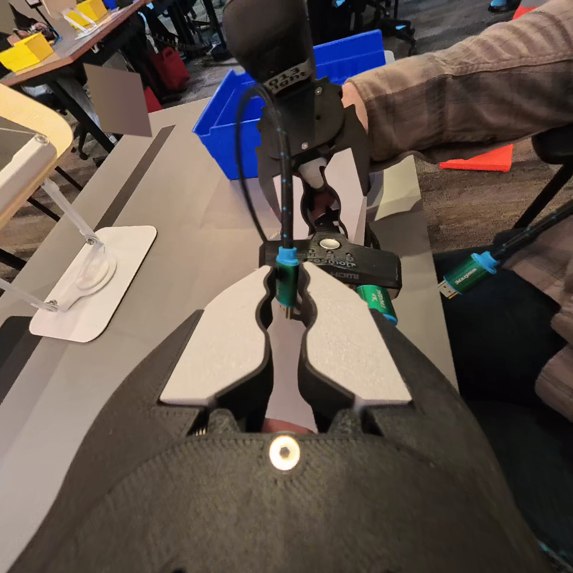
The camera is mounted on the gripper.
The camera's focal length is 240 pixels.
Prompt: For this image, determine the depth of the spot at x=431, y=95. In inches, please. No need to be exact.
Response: Around 9 inches.

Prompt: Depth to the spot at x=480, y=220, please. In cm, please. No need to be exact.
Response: Around 106 centimeters.

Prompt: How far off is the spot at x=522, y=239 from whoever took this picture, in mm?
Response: Around 158 millimeters.

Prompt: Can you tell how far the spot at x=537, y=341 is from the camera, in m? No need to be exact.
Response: Around 0.24 meters.

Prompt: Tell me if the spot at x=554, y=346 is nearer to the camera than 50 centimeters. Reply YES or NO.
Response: YES.

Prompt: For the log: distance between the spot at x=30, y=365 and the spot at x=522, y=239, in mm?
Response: Around 597 millimeters.

